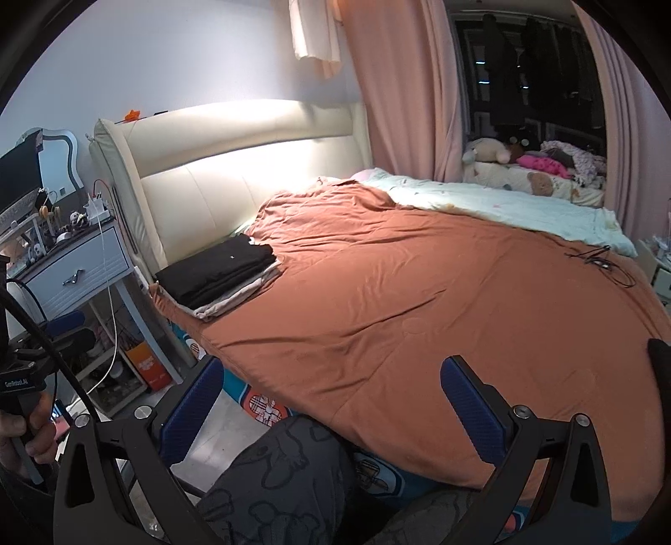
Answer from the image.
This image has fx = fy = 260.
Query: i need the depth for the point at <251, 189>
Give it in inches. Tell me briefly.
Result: The z-distance from the camera to the point at <251, 189> is 48.8 inches.
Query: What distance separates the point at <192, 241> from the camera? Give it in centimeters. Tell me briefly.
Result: The point at <192, 241> is at a depth of 102.6 centimeters.
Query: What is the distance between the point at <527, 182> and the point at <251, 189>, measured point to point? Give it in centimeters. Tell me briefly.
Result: Measured in 3D, the distance from the point at <527, 182> to the point at <251, 189> is 164.6 centimeters.
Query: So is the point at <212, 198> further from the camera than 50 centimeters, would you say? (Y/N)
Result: Y.
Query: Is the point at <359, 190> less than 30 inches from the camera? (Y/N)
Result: N.
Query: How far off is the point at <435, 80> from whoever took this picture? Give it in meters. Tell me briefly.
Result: Along the camera's viewing axis, the point at <435, 80> is 1.060 meters out.
